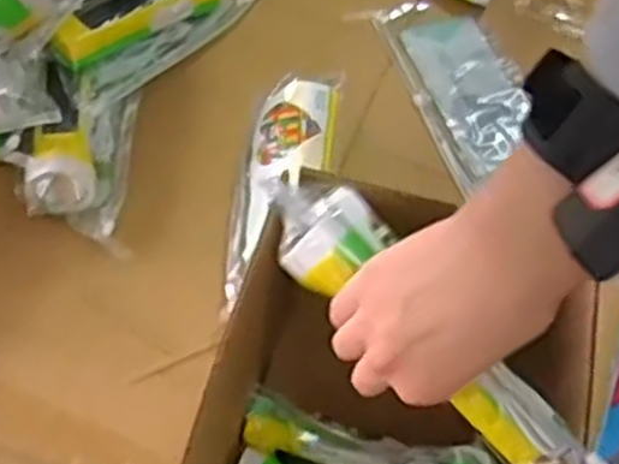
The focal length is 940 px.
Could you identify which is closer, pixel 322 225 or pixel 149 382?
pixel 322 225

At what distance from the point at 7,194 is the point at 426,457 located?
38.3cm

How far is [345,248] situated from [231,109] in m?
0.365

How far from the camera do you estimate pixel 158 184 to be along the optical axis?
29.71 inches

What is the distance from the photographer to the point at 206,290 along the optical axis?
71.0 centimetres

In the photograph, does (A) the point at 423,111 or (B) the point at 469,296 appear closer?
(B) the point at 469,296

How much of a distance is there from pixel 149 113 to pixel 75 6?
106mm

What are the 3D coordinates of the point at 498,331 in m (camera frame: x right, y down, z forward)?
(0.082, 0.043, 0.407)

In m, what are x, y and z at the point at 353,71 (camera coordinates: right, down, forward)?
(0.040, -0.143, 0.832)

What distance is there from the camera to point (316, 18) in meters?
0.866

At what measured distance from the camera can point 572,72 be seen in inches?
14.26

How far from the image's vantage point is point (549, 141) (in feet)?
1.189

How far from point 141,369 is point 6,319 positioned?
10.8 centimetres

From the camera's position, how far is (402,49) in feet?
2.798

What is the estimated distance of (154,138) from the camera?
0.784 meters

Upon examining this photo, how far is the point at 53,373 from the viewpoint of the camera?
0.679 m

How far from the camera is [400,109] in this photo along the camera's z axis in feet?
2.692

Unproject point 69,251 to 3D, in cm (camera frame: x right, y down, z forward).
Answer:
(-18.3, 1.5, 71.5)

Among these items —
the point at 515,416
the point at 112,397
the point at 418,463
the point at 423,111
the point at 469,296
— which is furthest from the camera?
the point at 423,111

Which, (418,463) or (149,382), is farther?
(149,382)

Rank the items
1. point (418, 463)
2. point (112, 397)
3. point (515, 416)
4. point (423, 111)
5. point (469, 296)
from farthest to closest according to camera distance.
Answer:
point (423, 111) > point (112, 397) > point (418, 463) > point (515, 416) > point (469, 296)

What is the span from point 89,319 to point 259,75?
0.274 meters

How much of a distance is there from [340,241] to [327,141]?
0.279m
